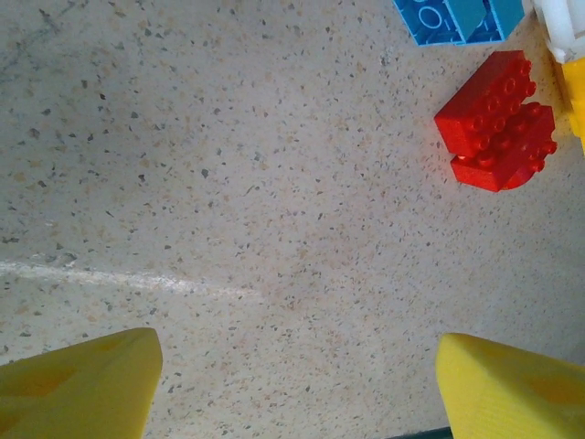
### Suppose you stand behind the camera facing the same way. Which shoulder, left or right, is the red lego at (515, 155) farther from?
left

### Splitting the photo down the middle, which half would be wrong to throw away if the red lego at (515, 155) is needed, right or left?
right

